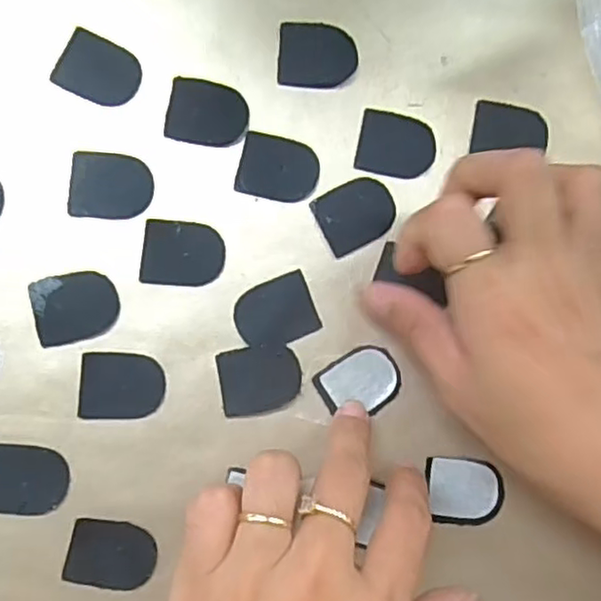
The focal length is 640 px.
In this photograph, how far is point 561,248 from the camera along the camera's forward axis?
22.5 cm

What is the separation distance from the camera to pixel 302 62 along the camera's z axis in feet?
0.926

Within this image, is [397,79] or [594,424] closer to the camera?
[594,424]

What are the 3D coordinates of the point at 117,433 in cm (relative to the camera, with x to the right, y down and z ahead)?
(-7.5, 5.5, 26.6)

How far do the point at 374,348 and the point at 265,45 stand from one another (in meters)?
0.140

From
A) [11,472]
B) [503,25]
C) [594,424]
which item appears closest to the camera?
[594,424]

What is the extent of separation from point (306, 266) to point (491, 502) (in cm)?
12.8

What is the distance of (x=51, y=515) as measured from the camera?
0.860 ft

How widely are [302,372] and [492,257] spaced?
9.6cm

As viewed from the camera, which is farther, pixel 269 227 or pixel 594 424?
pixel 269 227

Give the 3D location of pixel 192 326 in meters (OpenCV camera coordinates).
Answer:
(-0.046, 0.011, 0.272)

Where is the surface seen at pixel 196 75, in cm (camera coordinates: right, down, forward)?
(-4.5, -9.8, 27.9)

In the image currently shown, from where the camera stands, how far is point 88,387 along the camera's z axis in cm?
26.6

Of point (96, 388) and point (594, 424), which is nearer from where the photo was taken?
point (594, 424)

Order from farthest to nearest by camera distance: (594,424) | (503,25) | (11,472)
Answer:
1. (503,25)
2. (11,472)
3. (594,424)

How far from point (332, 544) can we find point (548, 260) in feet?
0.394

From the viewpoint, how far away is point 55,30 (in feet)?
0.891

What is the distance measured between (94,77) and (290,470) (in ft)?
0.603

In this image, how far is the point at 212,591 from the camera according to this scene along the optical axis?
7.96 inches

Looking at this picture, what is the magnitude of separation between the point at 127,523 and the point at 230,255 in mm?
118

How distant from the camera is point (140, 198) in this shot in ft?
0.898

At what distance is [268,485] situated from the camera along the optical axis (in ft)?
0.685

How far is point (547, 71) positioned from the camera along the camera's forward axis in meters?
0.290
